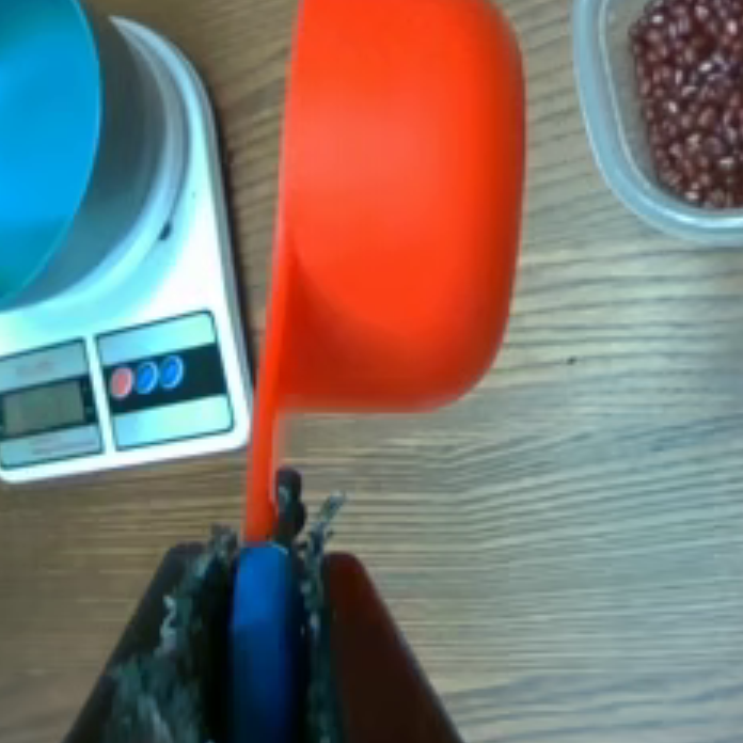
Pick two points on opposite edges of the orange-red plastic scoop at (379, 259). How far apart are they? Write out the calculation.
Real size ~ 2.5 cm
Edge pixels: (277, 249), (513, 274)
Size in the image = sqrt((513 - 277)**2 + (274 - 249)**2) = 237 px
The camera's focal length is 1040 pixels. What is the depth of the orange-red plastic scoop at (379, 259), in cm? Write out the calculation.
Depth = focal length * real size / size in the image = 1040 * 2.5 / 237 = 11.0 cm
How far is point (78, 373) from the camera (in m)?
0.499
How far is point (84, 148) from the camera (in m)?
0.491
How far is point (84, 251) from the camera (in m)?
0.430
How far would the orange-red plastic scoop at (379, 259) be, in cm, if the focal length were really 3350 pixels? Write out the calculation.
Depth = focal length * real size / size in the image = 3350 * 2.5 / 237 = 35.3 cm
